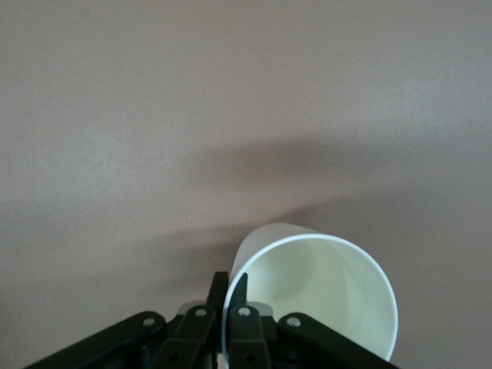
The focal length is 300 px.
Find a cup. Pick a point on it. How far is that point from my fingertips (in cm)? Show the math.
Where the fingertips would meet: at (229, 300), depth: about 16.4 cm
Cup: at (313, 273), depth: about 19.9 cm
Forward = object depth - fingertip depth = 19.9 - 16.4 = 3.5 cm
Right of the fingertips: about 5.4 cm
Down from the fingertips: about -0.5 cm
Straight-line distance = sqrt(forward^2 + right^2 + down^2) = sqrt(3.5^2 + 5.4^2 + (-0.5)^2) = 6.5 cm
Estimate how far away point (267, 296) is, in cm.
20.5
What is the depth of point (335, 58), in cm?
22.1
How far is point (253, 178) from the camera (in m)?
0.223
